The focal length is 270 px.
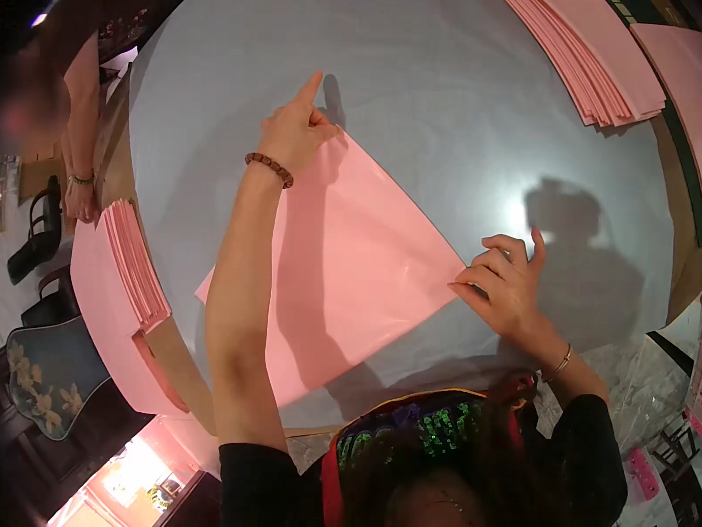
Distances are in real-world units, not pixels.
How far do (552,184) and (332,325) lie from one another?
32.8 centimetres

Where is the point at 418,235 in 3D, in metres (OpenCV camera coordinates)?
(0.076, -0.032, 0.299)

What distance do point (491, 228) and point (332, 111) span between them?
233mm

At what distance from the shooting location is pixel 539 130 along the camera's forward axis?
0.23 meters

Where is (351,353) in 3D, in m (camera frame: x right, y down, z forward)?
(0.000, 0.119, 0.346)

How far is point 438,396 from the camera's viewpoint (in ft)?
0.82

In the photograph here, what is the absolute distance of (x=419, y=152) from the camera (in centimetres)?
27.7

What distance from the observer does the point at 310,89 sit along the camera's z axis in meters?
0.25

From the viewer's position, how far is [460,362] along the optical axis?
32.3cm

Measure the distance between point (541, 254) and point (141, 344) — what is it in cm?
87.6

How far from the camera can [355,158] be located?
0.29 meters

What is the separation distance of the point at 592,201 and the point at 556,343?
0.18 meters

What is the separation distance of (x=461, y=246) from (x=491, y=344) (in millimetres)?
139

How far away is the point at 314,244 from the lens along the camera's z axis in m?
0.33

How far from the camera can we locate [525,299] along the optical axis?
242 mm

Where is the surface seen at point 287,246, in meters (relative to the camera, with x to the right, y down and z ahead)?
(-0.082, -0.022, 0.345)

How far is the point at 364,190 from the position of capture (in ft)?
0.98

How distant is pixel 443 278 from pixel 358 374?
18.4cm
